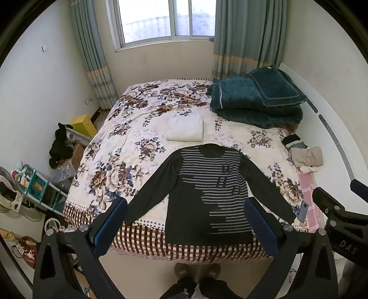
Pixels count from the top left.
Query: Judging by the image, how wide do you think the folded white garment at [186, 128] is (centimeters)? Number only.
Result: 25.3
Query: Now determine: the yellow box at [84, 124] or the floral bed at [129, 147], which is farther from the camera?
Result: yellow box
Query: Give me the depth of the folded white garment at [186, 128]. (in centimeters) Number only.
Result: 98.9
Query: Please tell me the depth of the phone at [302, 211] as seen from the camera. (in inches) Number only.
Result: 25.5
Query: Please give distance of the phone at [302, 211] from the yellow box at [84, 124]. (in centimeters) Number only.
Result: 236.9
